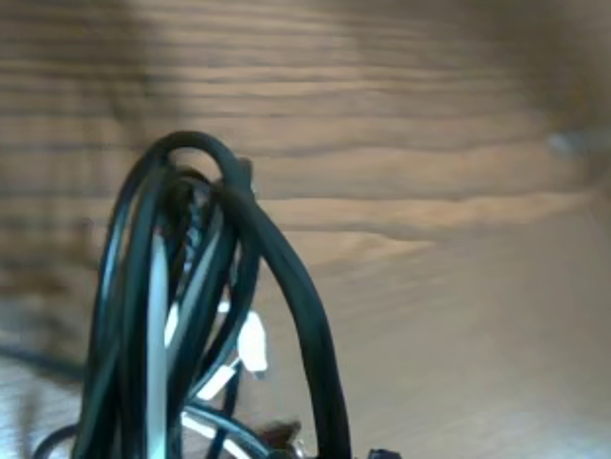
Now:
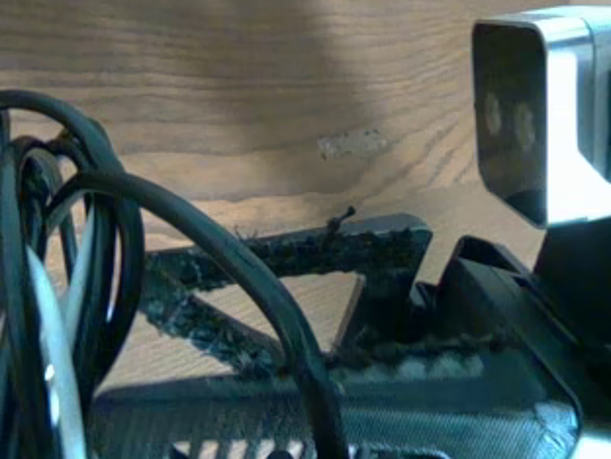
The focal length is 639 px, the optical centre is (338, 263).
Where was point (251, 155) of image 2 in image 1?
[472, 151]
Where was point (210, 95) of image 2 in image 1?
[432, 87]
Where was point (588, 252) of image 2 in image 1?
out of view
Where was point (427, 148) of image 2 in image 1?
out of view
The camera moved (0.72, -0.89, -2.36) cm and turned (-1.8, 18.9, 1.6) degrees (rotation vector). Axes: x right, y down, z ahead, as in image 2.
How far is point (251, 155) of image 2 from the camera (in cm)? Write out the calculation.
Match in image 1: (472, 151)
Lens distortion: small
Corrected for the turn = (472, 151) rotated by (1.8, -18.9, -1.6) degrees = (256, 131)
Parallax in y = 131 - 155 = -24 px
Pixels from centre = 131 - 263 = -132 px
Depth = (focal length × move down - pixels from centre × move ahead) / parallax = (639 × (-0.89) - (-132) × (-2.36)) / (-24) = (-568.71 - 311.52) / (-24) = -880.23 / (-24) = 36.7 cm
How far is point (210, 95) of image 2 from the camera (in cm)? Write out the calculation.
Match in image 1: (432, 87)
Lens distortion: small
Corrected for the turn = (432, 87) rotated by (1.8, -18.9, -1.6) degrees = (214, 64)
Parallax in y = 64 - 95 = -31 px
Pixels from centre = 64 - 263 = -199 px
Depth = (focal length × move down - pixels from centre × move ahead) / parallax = (639 × (-0.89) - (-199) × (-2.36)) / (-31) = (-568.71 - 469.64) / (-31) = -1038.35 / (-31) = 33.5 cm
